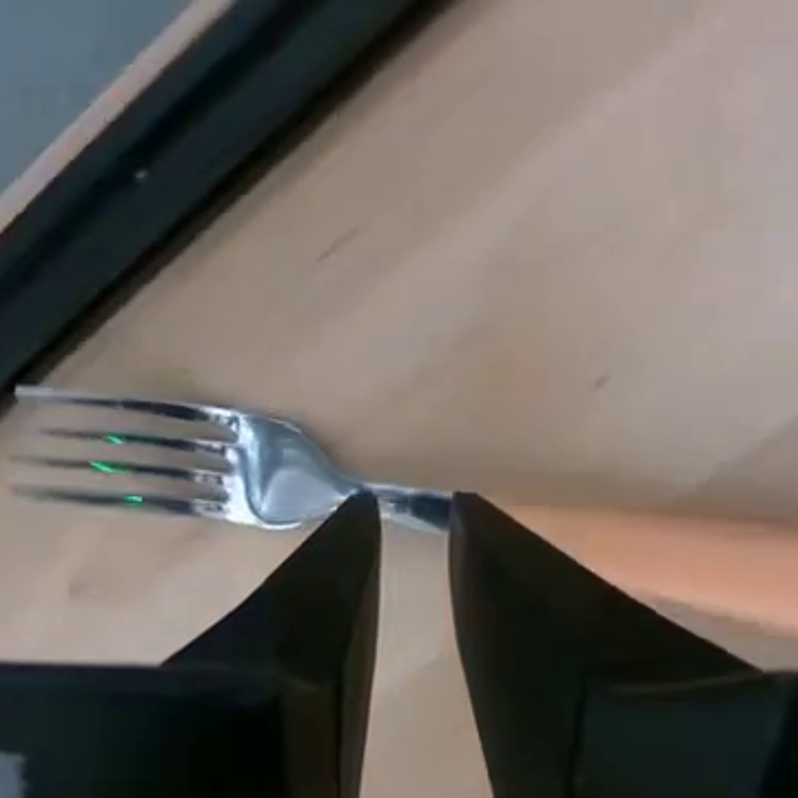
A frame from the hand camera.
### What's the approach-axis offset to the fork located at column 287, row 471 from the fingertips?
1.2 inches

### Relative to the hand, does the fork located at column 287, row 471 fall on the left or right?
left

